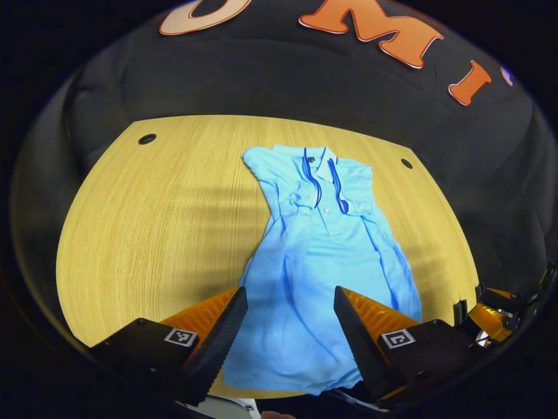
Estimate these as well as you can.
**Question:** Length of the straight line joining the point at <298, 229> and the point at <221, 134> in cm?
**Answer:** 36.5

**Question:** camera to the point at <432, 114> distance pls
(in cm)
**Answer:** 40.8

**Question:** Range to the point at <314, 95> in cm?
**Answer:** 44.6

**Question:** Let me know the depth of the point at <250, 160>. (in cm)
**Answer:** 38.6

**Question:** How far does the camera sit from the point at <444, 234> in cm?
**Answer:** 37.3

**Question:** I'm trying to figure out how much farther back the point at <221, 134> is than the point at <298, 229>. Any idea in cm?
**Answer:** 15.6

